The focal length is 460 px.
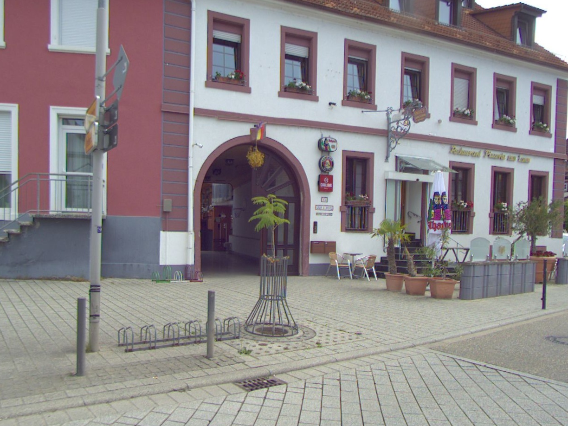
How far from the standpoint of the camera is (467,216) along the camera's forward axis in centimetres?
1764

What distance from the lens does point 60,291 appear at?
846 centimetres

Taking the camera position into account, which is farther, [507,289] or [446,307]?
[507,289]

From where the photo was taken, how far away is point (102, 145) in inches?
207

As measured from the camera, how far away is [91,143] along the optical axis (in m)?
4.94

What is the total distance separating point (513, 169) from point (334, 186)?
856 centimetres

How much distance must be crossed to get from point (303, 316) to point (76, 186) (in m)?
7.55

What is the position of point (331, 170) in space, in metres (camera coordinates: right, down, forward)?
(1.43, -1.27, 14.57)

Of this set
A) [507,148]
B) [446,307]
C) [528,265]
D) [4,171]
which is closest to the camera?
[446,307]

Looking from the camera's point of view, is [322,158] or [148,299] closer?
[148,299]

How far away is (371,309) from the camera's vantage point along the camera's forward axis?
8600 mm

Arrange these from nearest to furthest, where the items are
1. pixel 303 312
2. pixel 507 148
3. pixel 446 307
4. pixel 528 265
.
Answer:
pixel 303 312
pixel 446 307
pixel 528 265
pixel 507 148

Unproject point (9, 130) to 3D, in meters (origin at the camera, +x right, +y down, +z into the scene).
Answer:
(-6.92, -2.02, 10.98)

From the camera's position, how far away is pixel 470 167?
58.0 feet

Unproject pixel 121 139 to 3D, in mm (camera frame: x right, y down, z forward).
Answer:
(-4199, -1813, 11543)

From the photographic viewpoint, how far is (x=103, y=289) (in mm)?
8899

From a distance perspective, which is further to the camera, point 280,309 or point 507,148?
point 507,148

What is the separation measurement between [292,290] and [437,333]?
13.0 feet

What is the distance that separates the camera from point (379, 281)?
12.8 meters

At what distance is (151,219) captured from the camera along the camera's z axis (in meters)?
11.7

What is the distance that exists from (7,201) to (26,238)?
1.58 meters

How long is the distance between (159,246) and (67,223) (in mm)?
2403

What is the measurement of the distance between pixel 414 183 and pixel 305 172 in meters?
4.83
